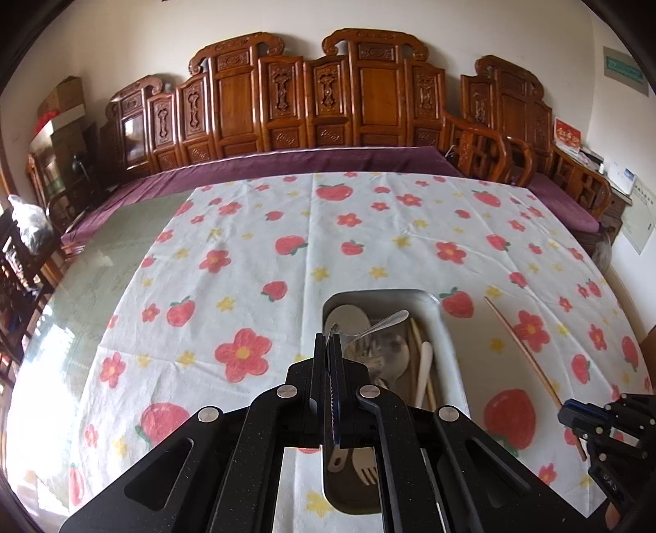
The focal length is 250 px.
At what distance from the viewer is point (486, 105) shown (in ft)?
2.977

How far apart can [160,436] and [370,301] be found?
0.942ft

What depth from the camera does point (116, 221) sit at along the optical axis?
548mm

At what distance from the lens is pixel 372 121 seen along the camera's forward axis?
1.032 metres

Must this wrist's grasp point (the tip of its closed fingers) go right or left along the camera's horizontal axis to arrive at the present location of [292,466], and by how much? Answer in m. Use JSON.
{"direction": "left", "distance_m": 0.032}

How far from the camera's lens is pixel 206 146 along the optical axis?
108.9 centimetres

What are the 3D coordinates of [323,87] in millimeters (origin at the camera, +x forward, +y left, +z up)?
(946, 21, 913)

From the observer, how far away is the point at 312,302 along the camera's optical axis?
0.320m

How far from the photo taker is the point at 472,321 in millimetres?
286

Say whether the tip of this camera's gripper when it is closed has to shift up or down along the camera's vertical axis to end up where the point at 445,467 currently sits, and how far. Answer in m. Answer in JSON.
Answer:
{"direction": "down", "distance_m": 0.017}

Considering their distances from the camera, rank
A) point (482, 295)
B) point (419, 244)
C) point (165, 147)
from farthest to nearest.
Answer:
point (165, 147), point (419, 244), point (482, 295)

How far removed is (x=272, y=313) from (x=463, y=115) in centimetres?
135.3

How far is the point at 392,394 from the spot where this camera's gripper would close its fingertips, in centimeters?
5.9

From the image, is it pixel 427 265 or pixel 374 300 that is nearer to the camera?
pixel 374 300

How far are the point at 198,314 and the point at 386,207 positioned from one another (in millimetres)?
387

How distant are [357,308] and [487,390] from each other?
180mm

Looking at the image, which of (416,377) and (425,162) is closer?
(416,377)

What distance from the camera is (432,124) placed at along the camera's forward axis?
1.009 m

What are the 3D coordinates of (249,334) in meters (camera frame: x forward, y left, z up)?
(0.290, 0.095, -0.067)

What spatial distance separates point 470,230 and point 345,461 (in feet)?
1.420

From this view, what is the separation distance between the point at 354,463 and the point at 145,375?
0.879 feet

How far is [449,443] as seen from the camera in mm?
53

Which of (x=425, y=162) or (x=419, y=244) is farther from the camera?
(x=425, y=162)

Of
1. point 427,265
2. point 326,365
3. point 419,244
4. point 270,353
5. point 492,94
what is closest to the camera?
point 326,365

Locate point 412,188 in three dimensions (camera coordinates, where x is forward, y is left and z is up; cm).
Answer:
(53.5, -19.7, 21.0)

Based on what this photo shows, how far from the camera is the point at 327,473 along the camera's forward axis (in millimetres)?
174

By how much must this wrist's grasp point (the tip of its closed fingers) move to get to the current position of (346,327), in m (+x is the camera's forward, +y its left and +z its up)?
(0.131, -0.020, -0.016)
